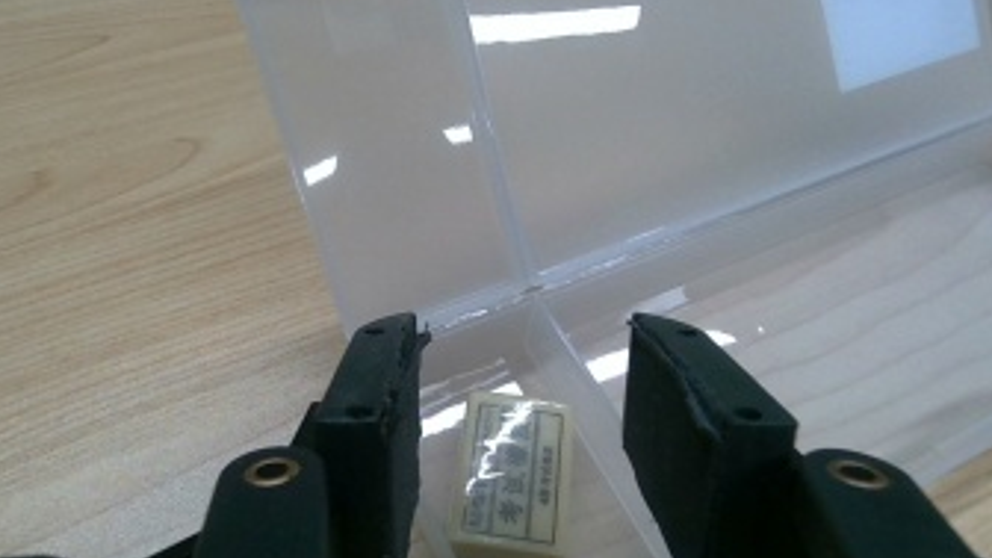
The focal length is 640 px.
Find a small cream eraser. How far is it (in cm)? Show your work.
Pixel: (509, 503)
Edge pixels: (504, 553), (522, 400)
Apparent size = √((522 − 504)² + (553 − 400)²) = 154 px
Actual size ≈ 3.4 cm
Depth = focal length × actual size ÷ apparent size = 640 × 3.4 ÷ 154 = 14.1 cm
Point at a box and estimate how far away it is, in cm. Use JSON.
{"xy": [748, 157], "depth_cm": 16.7}
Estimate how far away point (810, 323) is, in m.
0.166
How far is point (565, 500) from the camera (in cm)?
13.6
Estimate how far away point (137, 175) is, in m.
0.182
